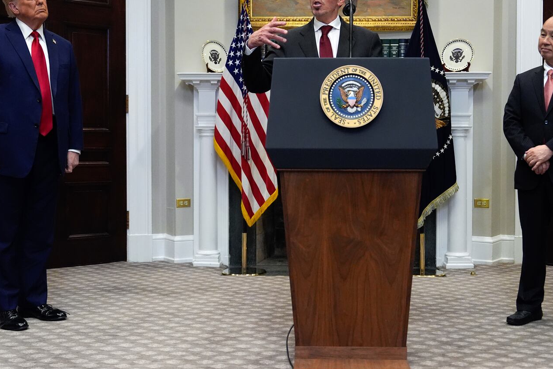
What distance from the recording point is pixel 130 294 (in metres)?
4.85

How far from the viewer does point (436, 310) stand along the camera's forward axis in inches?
167

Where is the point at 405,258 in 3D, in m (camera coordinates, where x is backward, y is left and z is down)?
(-2.74, -0.51, 0.29)

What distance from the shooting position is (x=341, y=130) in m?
2.62

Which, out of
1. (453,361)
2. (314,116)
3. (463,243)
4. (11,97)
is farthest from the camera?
(463,243)

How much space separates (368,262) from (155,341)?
1.35 meters

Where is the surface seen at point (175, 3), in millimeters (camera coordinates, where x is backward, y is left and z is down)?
(-6155, 888, -1596)

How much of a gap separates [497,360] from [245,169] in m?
2.96

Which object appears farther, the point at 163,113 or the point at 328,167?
the point at 163,113

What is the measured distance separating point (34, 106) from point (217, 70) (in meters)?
2.35

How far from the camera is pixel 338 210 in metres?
2.73

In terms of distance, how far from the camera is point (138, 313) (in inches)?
167

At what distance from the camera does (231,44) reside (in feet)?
18.5

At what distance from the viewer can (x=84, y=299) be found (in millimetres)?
4677

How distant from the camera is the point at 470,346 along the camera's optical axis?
11.2 ft

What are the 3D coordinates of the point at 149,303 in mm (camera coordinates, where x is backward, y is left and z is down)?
(-4523, 814, 763)

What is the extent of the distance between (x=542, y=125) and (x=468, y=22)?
2508mm

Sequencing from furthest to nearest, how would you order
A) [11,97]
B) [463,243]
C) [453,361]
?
[463,243] → [11,97] → [453,361]

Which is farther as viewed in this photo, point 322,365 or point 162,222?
point 162,222

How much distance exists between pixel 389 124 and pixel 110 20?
4175 mm

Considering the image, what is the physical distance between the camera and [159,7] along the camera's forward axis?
20.7 ft

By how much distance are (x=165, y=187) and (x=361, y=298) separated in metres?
3.88

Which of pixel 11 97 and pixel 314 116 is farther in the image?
pixel 11 97
